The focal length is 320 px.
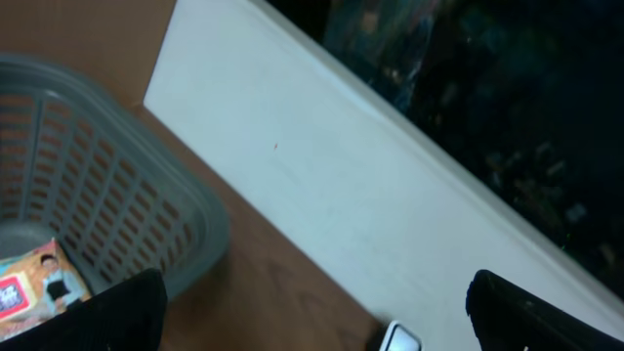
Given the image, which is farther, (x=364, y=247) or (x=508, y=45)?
(x=364, y=247)

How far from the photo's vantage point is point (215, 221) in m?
0.325

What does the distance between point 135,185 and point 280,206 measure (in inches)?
15.22

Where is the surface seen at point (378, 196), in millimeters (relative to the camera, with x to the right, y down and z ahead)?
(129, 40, 614)

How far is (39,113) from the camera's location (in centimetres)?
35.8

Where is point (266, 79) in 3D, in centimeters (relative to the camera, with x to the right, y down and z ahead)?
(-9.1, -19.0, 63.1)

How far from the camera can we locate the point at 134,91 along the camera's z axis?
0.753m

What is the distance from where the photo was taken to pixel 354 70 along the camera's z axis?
616mm

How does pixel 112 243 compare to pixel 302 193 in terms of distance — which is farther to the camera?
pixel 302 193

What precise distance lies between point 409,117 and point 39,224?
62.1 cm

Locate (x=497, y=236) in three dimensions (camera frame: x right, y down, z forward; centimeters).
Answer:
(32.7, 10.7, 55.2)

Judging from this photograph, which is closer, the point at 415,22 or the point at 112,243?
the point at 112,243

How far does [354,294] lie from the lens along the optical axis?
0.720m

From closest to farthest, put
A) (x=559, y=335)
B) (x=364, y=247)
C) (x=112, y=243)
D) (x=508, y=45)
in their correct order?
(x=559, y=335) → (x=112, y=243) → (x=508, y=45) → (x=364, y=247)

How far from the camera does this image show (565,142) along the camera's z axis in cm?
51.8

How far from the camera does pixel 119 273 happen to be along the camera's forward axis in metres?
0.431

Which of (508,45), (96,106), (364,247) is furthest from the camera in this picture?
(364,247)

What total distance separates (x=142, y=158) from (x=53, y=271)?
0.214 metres

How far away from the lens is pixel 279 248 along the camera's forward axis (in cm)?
70.7

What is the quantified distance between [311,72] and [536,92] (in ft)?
1.253

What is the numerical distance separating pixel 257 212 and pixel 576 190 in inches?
24.50

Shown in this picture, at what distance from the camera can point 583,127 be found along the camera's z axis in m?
0.502

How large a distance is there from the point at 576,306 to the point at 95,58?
0.993 m
